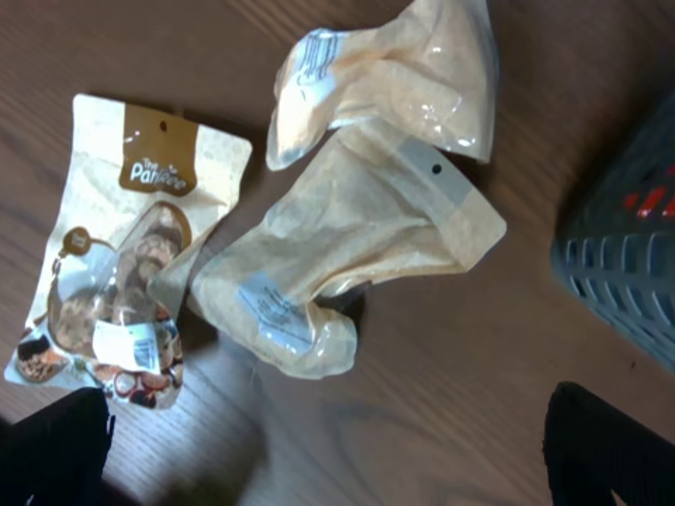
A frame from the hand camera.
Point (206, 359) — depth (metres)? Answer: Approx. 0.367 metres.
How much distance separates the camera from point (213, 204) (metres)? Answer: Approx. 0.330 metres.
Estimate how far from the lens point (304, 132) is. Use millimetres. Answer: Approx. 338 millimetres.
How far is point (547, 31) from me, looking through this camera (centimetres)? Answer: Approx. 38.9 centimetres.
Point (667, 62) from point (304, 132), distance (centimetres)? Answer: Approx. 31.2 centimetres.
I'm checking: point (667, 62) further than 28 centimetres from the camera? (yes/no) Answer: Yes.
